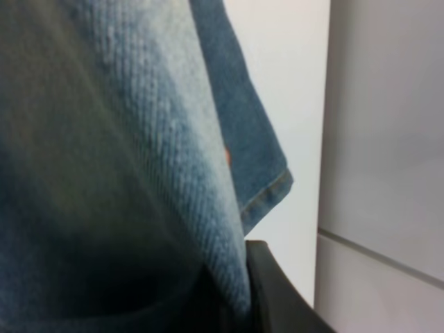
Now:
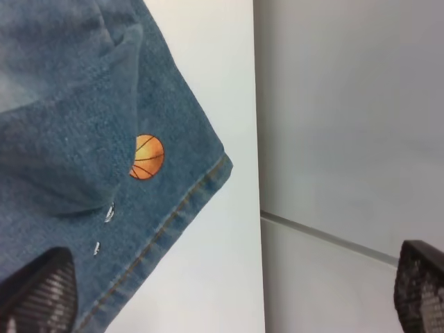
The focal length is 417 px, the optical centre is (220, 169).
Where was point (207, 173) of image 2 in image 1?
[269, 186]
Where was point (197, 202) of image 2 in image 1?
[256, 215]
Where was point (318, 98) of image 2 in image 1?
[389, 118]
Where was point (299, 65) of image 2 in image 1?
[371, 82]
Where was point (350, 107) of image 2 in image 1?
[425, 130]
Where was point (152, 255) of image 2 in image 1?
hidden
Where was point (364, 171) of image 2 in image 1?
[434, 197]
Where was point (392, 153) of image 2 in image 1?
out of view
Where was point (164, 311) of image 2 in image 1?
hidden
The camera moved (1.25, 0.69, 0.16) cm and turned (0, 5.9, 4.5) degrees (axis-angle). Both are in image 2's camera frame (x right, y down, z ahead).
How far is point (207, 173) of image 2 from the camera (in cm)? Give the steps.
Same point in image 1: (269, 186)
Lens distortion: small
With the camera's turn undone = (269, 186) rotated by (0, -5.9, -4.5) degrees = (227, 184)
Shift in x = 227 - 207 = 20 px
Pixels from centre = 227 - 220 = 7 px
Depth = (focal length · move right - pixels from centre · move ahead) / shift = (417 · 1.25 - 7 · 0.16) / 20 = (521.25 - 1.12) / 20 = 520.13 / 20 = 26.0 cm
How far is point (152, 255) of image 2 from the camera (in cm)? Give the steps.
Same point in image 1: hidden, so can't triangulate
Depth ≈ 25.1 cm
